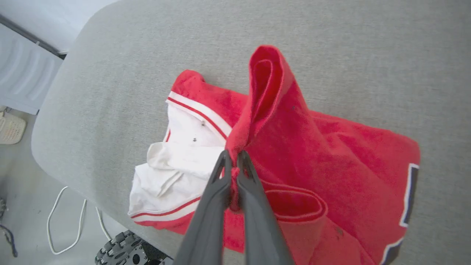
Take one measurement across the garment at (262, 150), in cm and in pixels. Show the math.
Physical size ≈ 24.8 cm
Endpoints: (168, 124), (414, 193)
Size in the image = √((414 - 168)² + (193 - 124)²) = 255 px
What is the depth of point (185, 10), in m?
0.324
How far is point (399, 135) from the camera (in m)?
0.148
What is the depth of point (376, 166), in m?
0.143
